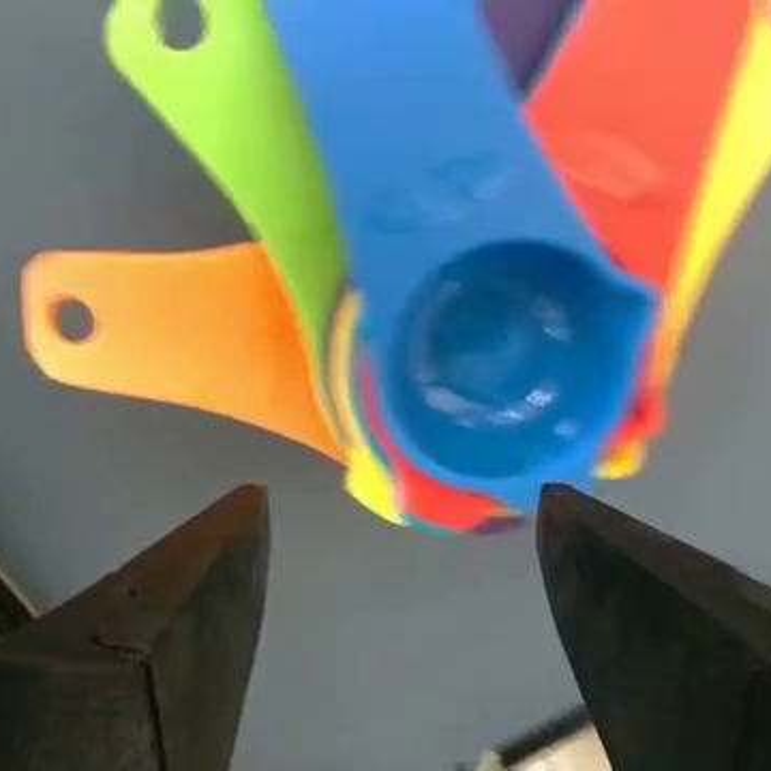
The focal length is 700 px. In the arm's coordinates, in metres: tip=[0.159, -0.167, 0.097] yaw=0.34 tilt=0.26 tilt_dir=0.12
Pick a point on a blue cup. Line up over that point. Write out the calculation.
Blue cup: at (510, 367)
Going straight down, the gripper lands at: (349, 421)
Gap right in the picture ~ 0.035 m
Gap up in the picture ~ 0.008 m
Picture right, in the arm's axes = (cos(yaw), sin(yaw)) = (cos(0.34), sin(0.34)) = (0.943, 0.333)
Picture up, in the arm's axes = (-sin(yaw), cos(yaw)) = (-0.333, 0.943)
Move = gap right * picture right + gap up * picture up = 0.035 * (0.943, 0.333) + 0.008 * (-0.333, 0.943) = (0.030, 0.019) m
Goal = tip + move = (0.159, -0.167) + (0.030, 0.019) = (0.189, -0.148) m
Length of the move = sqrt(0.030**2 + 0.019**2) = 0.036 m
Lined up to begin with (within 0.02 m)? 0.036 >= 0.02, so no
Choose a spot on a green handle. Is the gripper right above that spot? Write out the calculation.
Green handle: at (221, 140)
Going straight down, the gripper lands at: (349, 421)
Gap right in the picture ~ -0.020 m
Gap up in the picture ~ 0.053 m
Picture right, in the arm's axes = (cos(yaw), sin(yaw)) = (cos(0.34), sin(0.34)) = (0.943, 0.333)
Picture up, in the arm's axes = (-sin(yaw), cos(yaw)) = (-0.333, 0.943)
Move = gap right * picture right + gap up * picture up = -0.020 * (0.943, 0.333) + 0.053 * (-0.333, 0.943) = (-0.037, 0.043) m
Goal = tip + move = (0.159, -0.167) + (-0.037, 0.043) = (0.122, -0.124) m
Length of the move = sqrt((-0.037)**2 + 0.043**2) = 0.057 m
Lined up (within 0.02 m)? 0.057 >= 0.02, so no
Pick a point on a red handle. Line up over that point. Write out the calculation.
Red handle: at (626, 129)
Going straight down, the gripper lands at: (349, 421)
Gap right in the picture ~ 0.055 m
Gap up in the picture ~ 0.055 m
Picture right, in the arm's axes = (cos(yaw), sin(yaw)) = (cos(0.34), sin(0.34)) = (0.943, 0.333)
Picture up, in the arm's axes = (-sin(yaw), cos(yaw)) = (-0.333, 0.943)
Move = gap right * picture right + gap up * picture up = 0.055 * (0.943, 0.333) + 0.055 * (-0.333, 0.943) = (0.034, 0.070) m
Goal = tip + move = (0.159, -0.167) + (0.034, 0.070) = (0.193, -0.097) m
Length of the move = sqrt(0.034**2 + 0.070**2) = 0.078 m
Lined up to begin with (within 0.02 m)? 0.078 >= 0.02, so no
